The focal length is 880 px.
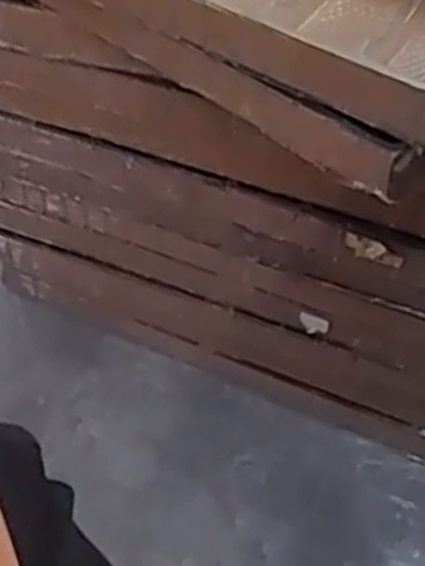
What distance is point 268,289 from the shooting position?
0.979 meters

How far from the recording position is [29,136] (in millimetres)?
955

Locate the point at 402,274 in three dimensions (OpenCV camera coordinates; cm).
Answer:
(18.4, -0.8, 85.5)

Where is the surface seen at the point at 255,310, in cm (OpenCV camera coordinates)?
(5.0, 3.1, 101.8)

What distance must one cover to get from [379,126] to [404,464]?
1.904 ft

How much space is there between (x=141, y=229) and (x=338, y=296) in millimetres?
238

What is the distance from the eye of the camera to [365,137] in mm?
631

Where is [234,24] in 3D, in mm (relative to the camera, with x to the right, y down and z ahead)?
(16, -188, 631)

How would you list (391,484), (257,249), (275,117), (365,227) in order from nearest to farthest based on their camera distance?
(275,117) → (365,227) → (257,249) → (391,484)

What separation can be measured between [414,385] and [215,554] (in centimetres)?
29.9

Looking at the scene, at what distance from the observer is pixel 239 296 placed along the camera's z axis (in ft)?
3.317

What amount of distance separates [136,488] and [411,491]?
33.1 cm

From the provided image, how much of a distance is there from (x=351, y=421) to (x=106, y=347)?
1.100ft

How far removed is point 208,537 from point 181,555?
0.036 m

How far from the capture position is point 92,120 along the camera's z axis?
885 mm

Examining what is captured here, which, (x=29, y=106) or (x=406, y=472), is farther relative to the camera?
(x=406, y=472)

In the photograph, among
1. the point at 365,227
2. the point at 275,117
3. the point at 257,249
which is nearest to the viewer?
the point at 275,117

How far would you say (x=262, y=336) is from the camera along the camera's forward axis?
104.9cm

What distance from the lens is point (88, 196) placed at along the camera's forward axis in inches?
39.18

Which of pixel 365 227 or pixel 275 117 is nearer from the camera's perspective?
pixel 275 117

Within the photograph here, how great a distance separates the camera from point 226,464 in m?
1.077

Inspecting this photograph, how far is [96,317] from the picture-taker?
117.6 cm
